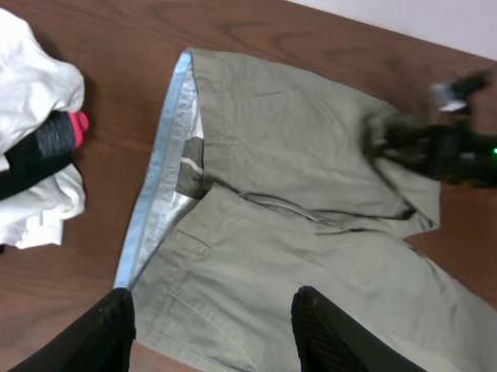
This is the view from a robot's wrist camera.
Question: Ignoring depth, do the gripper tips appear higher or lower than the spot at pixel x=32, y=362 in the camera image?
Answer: Higher

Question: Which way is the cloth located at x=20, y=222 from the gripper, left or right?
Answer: Left

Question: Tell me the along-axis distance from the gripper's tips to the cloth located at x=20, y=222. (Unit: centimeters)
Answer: About 21.6 cm

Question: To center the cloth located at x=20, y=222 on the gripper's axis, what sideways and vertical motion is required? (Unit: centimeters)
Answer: Left 19.7 cm, then down 11.0 cm

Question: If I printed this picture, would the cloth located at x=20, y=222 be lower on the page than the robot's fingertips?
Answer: No

